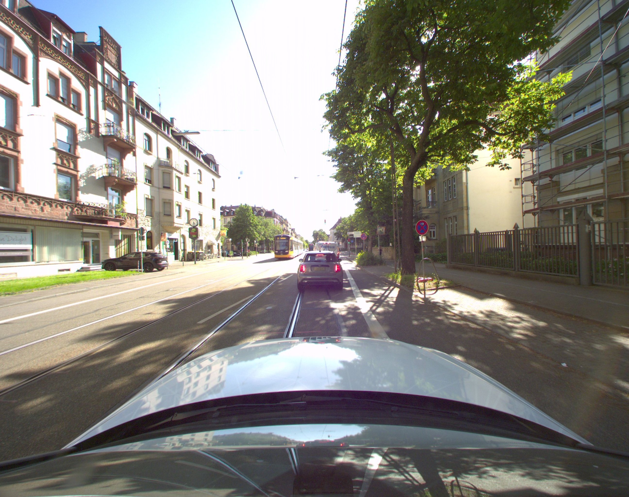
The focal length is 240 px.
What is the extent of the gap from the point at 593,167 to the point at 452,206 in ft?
40.1

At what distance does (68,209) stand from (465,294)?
81.3ft

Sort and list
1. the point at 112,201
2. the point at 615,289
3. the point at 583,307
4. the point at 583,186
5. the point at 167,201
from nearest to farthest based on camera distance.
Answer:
the point at 583,307 → the point at 615,289 → the point at 583,186 → the point at 112,201 → the point at 167,201

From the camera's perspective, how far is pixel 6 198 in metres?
13.5

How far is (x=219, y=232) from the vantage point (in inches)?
1719

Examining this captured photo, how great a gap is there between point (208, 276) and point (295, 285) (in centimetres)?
704

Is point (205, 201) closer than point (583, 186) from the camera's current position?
No

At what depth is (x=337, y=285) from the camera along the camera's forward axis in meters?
8.73

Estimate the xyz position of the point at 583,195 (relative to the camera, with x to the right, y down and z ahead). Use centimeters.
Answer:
(1405, -269, 1249)

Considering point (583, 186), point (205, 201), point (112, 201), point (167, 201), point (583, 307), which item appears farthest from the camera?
point (205, 201)

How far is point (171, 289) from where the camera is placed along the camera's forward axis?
9568mm

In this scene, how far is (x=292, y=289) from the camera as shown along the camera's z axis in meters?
8.75

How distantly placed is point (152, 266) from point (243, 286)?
1239 centimetres

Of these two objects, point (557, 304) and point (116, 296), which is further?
point (116, 296)

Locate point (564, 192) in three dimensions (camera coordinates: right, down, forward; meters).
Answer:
(14.01, -3.06, 13.45)

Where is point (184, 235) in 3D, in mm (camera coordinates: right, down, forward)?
(-18267, -1624, 32027)

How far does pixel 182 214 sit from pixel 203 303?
27316 mm

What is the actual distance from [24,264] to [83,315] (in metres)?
14.6

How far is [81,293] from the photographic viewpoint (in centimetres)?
967

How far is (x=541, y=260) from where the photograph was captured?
9.16 meters

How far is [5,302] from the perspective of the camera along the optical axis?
7.96m

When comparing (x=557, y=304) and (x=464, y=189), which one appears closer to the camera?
(x=557, y=304)

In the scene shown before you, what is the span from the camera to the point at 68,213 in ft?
55.2
